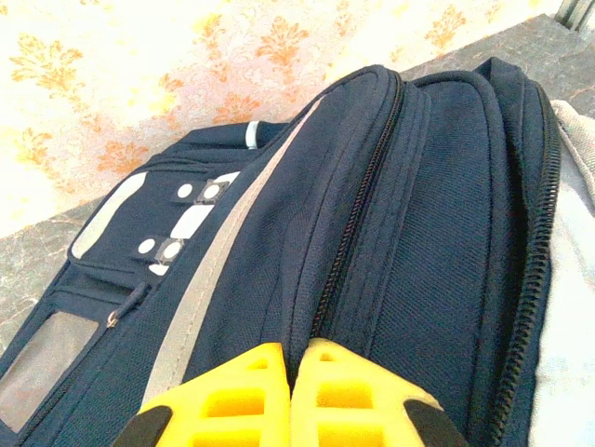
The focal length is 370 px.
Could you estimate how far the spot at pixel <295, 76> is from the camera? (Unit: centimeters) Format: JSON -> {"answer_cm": 42.8}
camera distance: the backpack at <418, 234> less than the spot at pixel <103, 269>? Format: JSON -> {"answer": true}
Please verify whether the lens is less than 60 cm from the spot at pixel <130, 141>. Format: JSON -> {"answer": true}
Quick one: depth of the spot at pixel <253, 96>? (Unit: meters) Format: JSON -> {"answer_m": 0.426}
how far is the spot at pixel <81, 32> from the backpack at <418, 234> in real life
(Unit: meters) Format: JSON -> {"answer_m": 0.333}
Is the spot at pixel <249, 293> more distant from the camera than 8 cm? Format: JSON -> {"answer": true}
